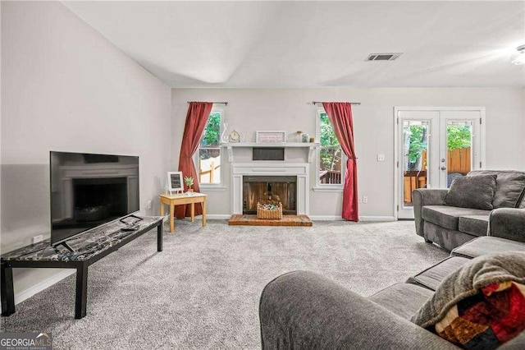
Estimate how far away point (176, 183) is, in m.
4.203
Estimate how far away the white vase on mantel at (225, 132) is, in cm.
477.3
